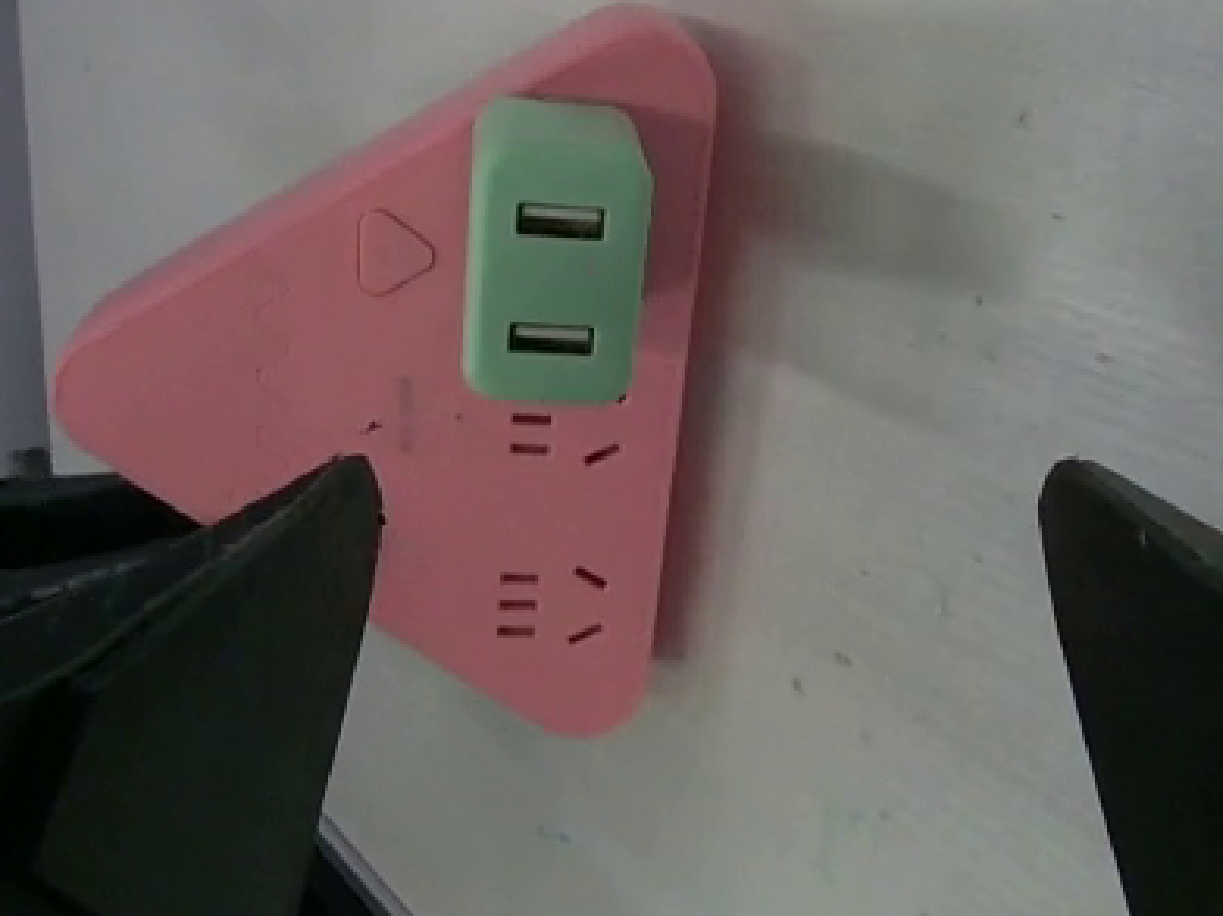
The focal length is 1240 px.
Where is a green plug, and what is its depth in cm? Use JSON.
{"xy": [558, 167], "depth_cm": 17.7}
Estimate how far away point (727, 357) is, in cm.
25.4
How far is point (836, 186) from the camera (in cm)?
22.6
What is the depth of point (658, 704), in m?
0.290
